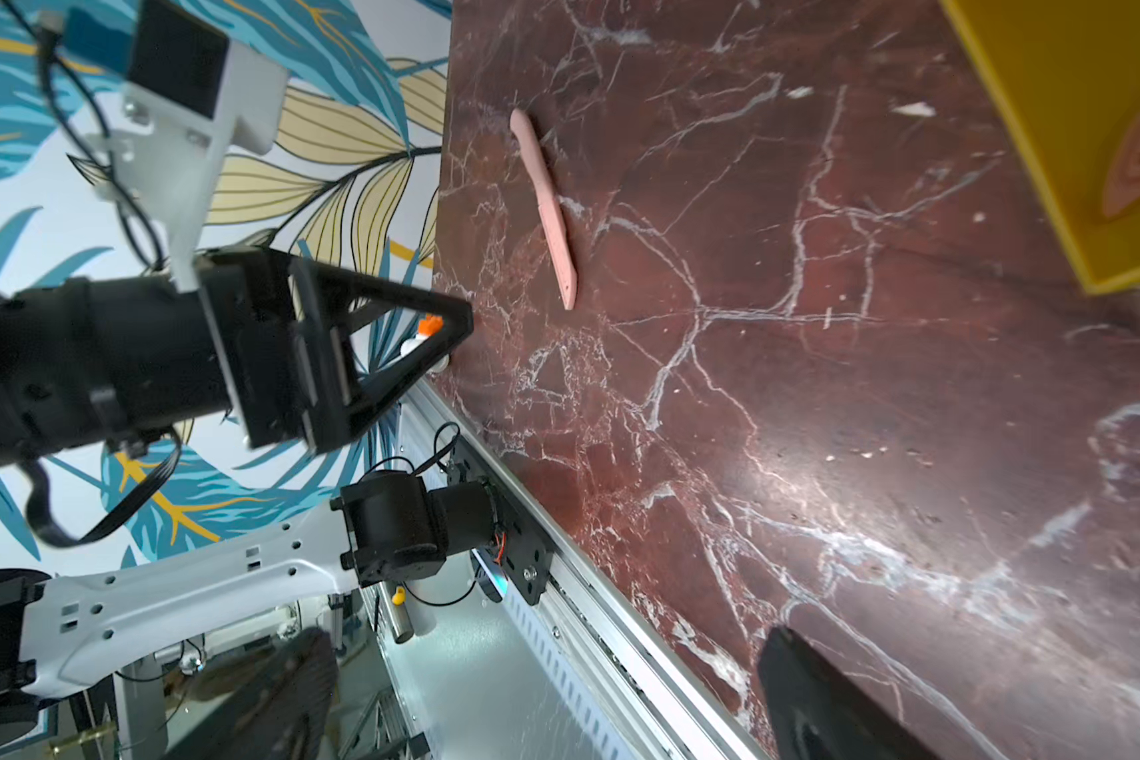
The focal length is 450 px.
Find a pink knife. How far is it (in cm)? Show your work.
Pixel: (547, 201)
Endpoints: (518, 109), (575, 299)
Span in the image = √((575 - 518)² + (299 - 109)²) = 198 px
Physical span ≈ 16.3 cm
Depth = focal length · physical span / span in the image = 450 · 16.3 / 198 = 37.0 cm
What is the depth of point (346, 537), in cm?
36.9
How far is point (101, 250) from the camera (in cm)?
46.2
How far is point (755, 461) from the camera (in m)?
0.242
